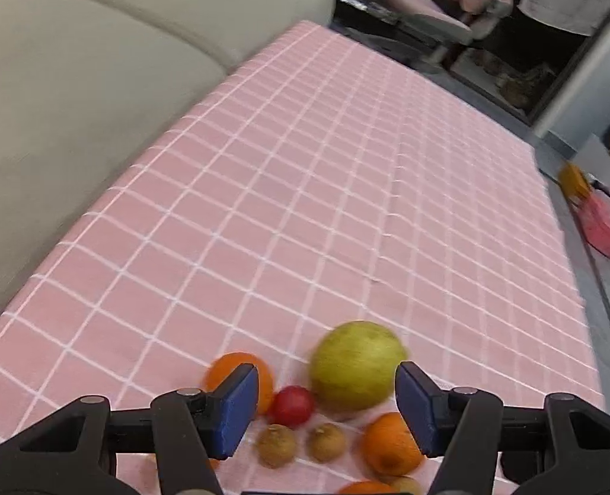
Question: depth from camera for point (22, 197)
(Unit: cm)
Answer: Somewhere near 32.4 centimeters.

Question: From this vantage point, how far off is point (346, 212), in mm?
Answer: Roughly 469 millimeters.

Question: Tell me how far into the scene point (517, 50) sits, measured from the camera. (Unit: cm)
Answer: 310.7 centimeters, roughly.

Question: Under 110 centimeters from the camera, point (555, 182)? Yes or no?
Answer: No

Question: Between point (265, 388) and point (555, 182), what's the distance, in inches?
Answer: roughly 95.7 inches

